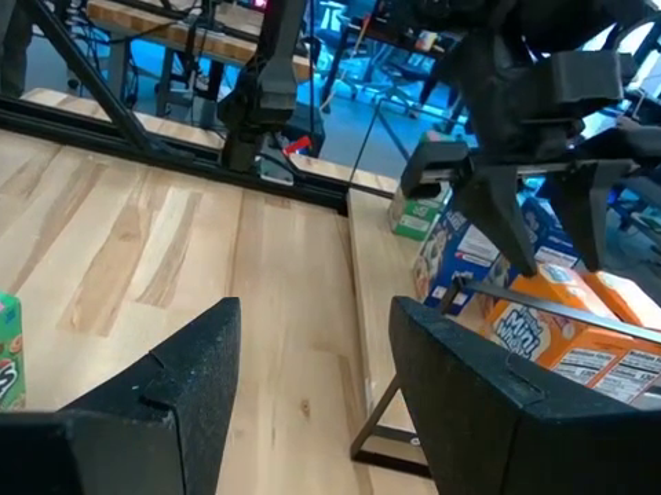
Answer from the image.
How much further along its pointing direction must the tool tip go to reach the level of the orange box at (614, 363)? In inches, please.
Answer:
Approx. 6.5 inches.
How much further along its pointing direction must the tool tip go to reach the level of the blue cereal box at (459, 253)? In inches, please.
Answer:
Approx. 11.7 inches.
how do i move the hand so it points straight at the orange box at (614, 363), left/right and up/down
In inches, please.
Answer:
8.6 inches right / 5.1 inches down.
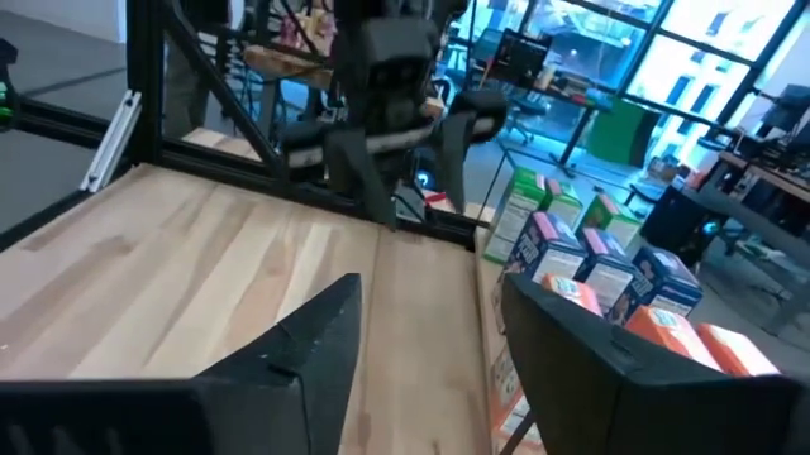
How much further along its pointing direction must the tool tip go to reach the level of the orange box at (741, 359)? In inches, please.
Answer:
Approx. 6.3 inches.
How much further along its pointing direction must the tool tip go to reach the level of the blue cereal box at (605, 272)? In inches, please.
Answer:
Approx. 10.4 inches.
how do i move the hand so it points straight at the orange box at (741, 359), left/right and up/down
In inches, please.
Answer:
9.7 inches right / 5.9 inches down.
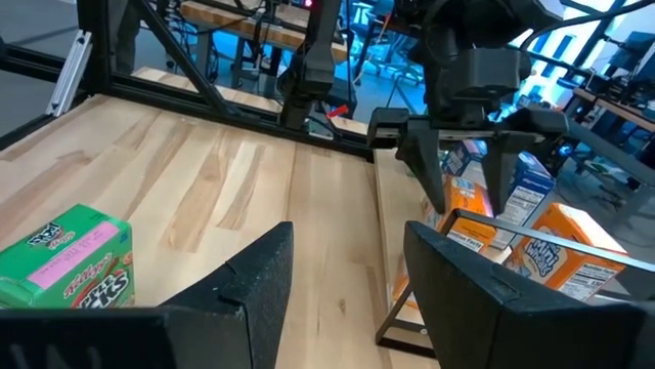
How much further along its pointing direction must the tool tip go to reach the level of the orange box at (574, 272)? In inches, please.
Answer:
Approx. 6.5 inches.
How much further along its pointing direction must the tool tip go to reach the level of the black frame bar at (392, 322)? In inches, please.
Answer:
Approx. 6.4 inches.
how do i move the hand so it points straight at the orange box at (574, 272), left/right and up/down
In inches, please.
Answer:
8.7 inches right / 5.1 inches down.
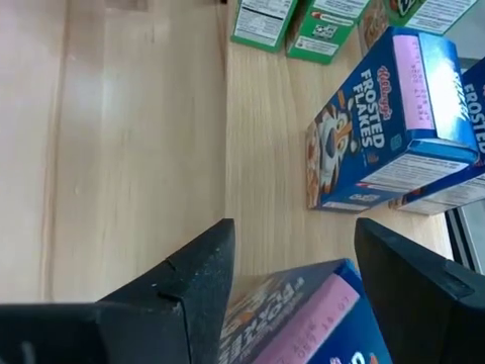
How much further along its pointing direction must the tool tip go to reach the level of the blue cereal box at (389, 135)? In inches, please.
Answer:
Approx. 2.6 inches.
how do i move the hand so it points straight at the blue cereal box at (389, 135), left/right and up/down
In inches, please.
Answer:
1.9 inches right / 0.7 inches up.
